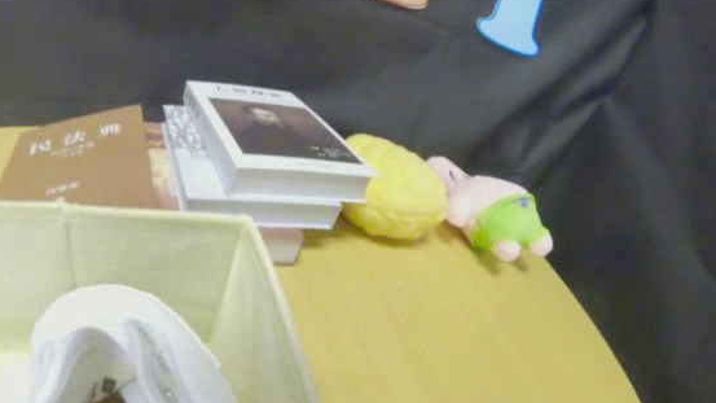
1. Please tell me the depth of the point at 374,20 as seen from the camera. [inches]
30.3
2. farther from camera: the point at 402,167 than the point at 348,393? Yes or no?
yes
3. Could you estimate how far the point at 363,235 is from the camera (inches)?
21.9
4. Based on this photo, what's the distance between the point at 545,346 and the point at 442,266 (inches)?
7.6
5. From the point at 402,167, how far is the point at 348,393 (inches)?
12.8
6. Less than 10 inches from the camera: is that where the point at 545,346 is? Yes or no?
no
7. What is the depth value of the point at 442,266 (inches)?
22.4
